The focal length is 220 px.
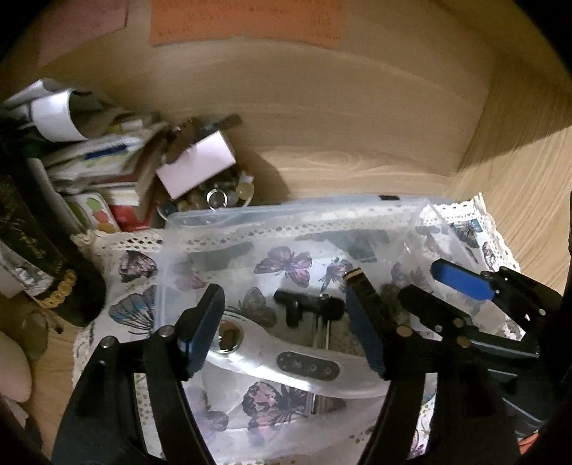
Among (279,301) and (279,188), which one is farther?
(279,188)

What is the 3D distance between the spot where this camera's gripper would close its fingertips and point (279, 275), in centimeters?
7.9

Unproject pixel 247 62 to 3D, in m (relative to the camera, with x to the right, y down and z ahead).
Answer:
(-0.041, -0.175, 0.177)

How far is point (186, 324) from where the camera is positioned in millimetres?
79

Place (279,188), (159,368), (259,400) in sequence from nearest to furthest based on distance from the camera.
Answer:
(159,368)
(259,400)
(279,188)

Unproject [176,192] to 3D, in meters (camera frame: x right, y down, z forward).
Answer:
(-0.103, -0.036, 0.187)

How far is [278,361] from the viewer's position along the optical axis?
126mm

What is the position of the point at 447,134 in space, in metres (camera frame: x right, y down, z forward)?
(0.280, -0.167, 0.279)

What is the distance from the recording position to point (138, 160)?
0.470ft

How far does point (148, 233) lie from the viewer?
176 millimetres

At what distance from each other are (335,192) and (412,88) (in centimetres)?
20.3

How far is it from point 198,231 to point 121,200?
0.257ft

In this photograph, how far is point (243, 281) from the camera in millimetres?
200

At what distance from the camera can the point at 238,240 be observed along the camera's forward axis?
22.0 cm

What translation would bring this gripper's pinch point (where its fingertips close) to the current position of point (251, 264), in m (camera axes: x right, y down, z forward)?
(-0.034, -0.002, 0.083)

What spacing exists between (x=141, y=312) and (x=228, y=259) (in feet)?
0.330

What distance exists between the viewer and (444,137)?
284mm

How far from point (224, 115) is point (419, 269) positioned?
29.5 cm

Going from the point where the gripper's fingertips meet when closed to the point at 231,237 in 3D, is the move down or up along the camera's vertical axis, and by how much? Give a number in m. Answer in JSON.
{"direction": "up", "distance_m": 0.028}

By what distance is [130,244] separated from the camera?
173mm

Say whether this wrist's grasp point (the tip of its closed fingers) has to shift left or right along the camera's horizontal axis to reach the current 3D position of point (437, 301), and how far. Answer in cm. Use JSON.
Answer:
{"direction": "right", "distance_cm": 9.2}

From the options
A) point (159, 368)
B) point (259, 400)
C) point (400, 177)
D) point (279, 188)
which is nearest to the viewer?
point (159, 368)

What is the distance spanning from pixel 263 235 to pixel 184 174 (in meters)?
0.104

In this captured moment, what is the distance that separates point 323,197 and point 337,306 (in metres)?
0.193

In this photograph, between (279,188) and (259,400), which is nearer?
(259,400)

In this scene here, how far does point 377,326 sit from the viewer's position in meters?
0.078

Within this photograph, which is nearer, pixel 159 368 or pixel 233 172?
pixel 159 368
